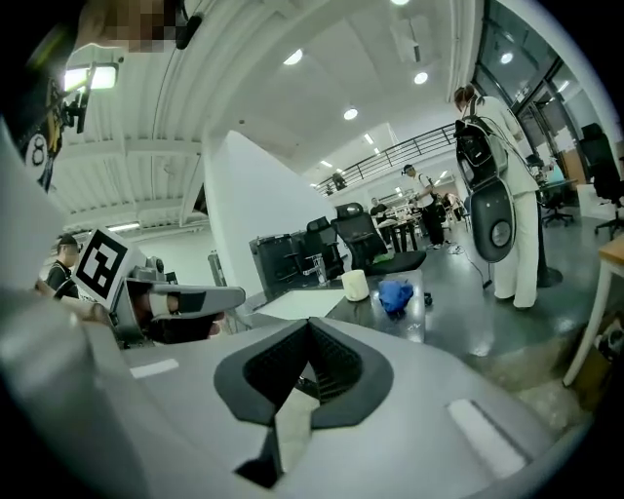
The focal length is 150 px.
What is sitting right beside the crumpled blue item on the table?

A whitish cup-like object

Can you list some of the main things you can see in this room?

Gripper jaws, a table, office chairs, people, ceiling lights, a railing

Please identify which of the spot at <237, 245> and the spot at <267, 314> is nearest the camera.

The spot at <267, 314> is in front.

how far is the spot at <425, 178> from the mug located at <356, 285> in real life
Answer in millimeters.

About 3059 mm apart.

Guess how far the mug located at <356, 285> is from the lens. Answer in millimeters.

It's about 489 mm away.

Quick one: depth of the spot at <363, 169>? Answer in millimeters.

The spot at <363, 169> sits about 5673 mm away.

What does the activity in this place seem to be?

People seem to be working with hand-held or robotic gripper equipment in a large open workspace.

